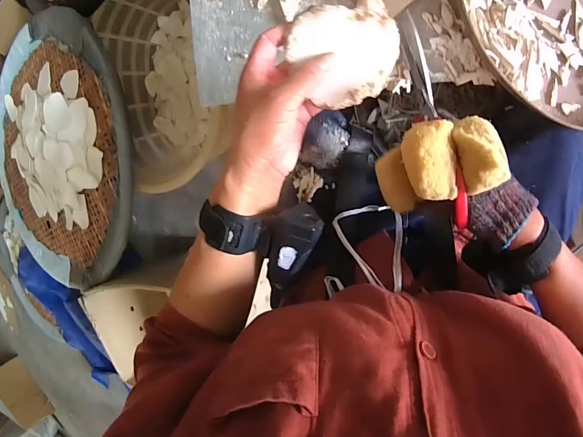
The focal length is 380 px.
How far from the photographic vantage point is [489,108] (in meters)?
0.540

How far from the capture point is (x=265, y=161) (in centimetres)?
28.0

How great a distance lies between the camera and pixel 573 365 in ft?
0.556

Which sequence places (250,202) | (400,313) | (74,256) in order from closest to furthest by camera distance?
1. (400,313)
2. (250,202)
3. (74,256)

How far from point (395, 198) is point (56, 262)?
4.059ft

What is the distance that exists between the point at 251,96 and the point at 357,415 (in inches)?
9.04

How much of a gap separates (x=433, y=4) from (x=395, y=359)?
339 mm

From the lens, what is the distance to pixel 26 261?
1.472 metres

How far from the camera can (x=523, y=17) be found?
0.279 m

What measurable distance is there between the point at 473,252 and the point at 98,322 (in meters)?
1.063

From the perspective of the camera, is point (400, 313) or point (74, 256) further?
point (74, 256)

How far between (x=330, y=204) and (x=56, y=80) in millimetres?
939

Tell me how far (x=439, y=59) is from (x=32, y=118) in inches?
42.59

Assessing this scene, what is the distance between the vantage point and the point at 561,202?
1.107 feet

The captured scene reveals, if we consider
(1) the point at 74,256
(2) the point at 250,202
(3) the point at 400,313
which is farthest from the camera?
(1) the point at 74,256

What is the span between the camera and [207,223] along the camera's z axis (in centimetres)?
29.7

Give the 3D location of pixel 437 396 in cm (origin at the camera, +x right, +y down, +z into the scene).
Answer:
(8.0, 10.5, 18.7)

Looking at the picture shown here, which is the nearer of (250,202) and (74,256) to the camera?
(250,202)

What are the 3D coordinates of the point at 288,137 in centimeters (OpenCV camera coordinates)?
(-0.3, -6.2, 28.4)

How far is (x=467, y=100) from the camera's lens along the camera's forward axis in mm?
544

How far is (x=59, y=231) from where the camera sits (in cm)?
107.8

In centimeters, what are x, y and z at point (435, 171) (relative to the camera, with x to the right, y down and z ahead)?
(10.1, -3.2, 25.1)
